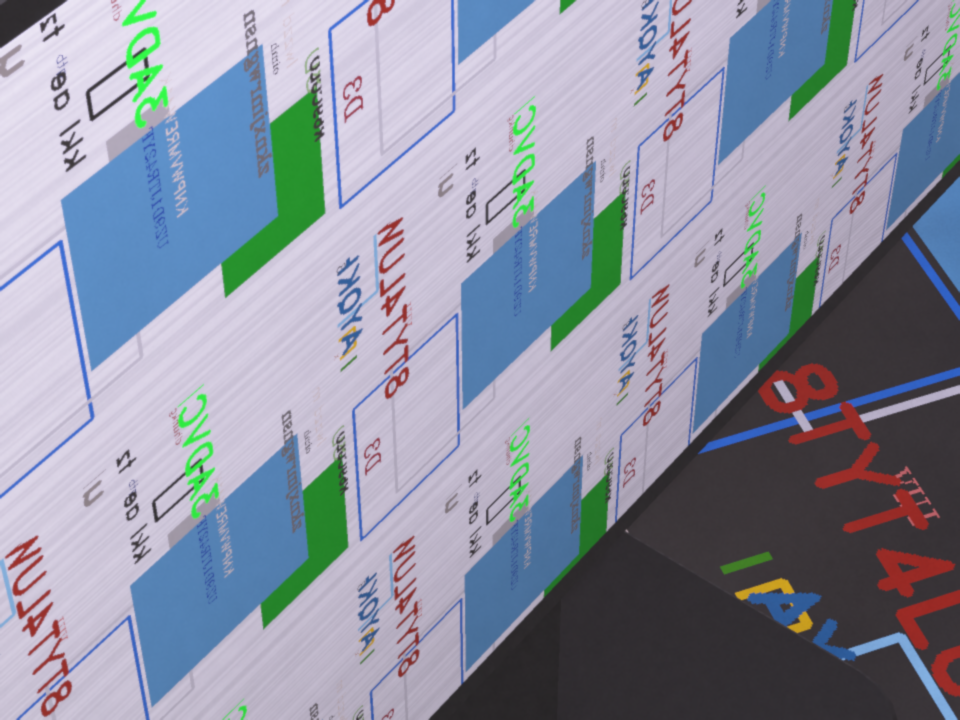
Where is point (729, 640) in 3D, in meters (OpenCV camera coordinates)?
(0.083, 0.094, 0.817)

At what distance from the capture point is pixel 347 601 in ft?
1.948

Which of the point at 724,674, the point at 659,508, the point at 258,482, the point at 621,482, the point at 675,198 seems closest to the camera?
the point at 258,482

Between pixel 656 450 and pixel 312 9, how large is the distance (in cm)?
28.7

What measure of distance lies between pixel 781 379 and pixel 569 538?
237 mm

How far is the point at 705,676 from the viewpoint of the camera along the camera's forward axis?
2.648 ft

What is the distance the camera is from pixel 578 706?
79.9 cm

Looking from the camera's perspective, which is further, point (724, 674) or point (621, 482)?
point (724, 674)

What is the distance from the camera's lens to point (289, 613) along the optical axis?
1.874 feet

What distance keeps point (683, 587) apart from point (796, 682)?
53mm

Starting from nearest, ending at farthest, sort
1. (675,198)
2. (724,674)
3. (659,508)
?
(675,198) → (724,674) → (659,508)

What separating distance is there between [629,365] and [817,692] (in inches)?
7.28

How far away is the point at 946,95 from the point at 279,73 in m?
0.372

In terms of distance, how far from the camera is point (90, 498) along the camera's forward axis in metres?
0.477

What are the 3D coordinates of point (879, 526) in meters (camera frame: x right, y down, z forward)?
(0.141, 0.059, 0.862)

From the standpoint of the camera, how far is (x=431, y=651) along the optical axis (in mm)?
651

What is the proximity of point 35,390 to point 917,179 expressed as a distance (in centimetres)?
42.2

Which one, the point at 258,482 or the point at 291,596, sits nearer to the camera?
the point at 258,482

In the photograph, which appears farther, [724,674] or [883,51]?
[724,674]

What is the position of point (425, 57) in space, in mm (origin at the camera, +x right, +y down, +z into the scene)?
(-11, -62, 502)

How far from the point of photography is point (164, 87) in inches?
17.03

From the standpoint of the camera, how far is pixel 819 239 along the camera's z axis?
0.747 metres

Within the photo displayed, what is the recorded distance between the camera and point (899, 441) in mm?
889
